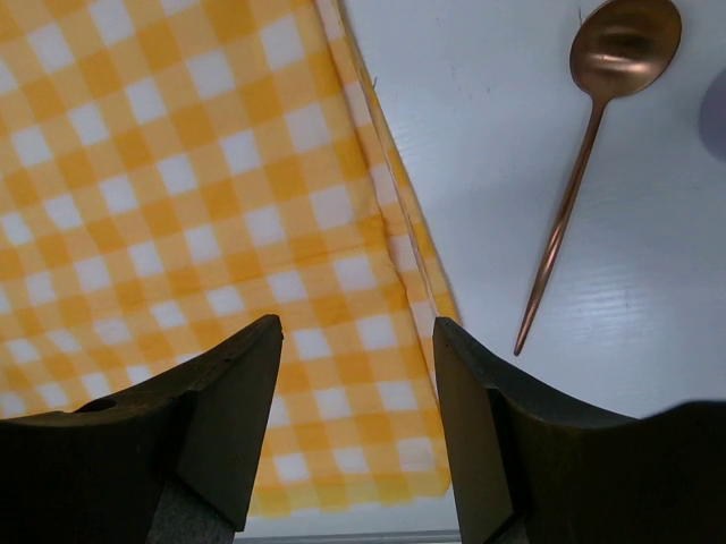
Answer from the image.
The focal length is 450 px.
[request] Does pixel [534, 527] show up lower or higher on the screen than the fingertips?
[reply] lower
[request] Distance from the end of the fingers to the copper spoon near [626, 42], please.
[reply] 0.203 metres
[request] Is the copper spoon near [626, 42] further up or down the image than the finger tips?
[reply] up
